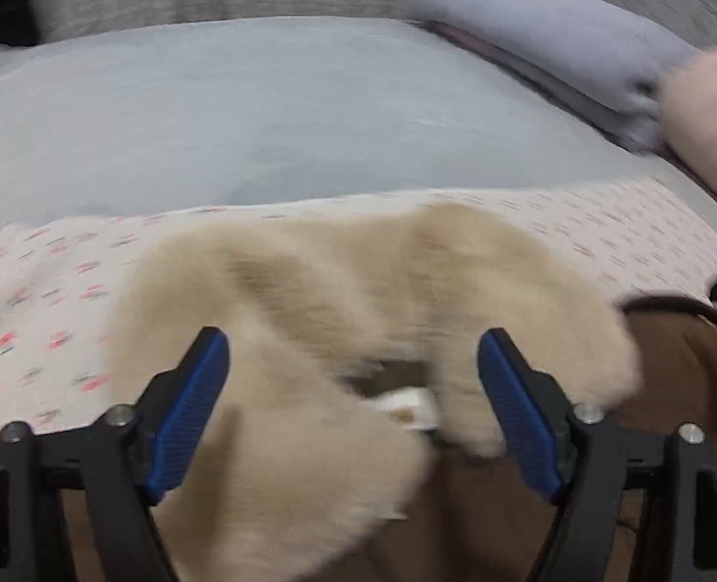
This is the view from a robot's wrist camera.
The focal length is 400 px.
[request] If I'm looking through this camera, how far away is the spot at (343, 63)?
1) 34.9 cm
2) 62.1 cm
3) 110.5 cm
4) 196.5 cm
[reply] 2)
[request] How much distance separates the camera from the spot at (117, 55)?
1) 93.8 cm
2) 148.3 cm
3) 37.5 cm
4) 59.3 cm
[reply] 4)
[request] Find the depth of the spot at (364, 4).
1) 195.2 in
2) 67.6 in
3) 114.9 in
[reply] 2)
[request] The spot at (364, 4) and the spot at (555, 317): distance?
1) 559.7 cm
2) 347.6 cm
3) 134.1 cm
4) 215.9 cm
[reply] 4)
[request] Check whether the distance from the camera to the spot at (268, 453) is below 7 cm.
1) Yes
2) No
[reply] 2)
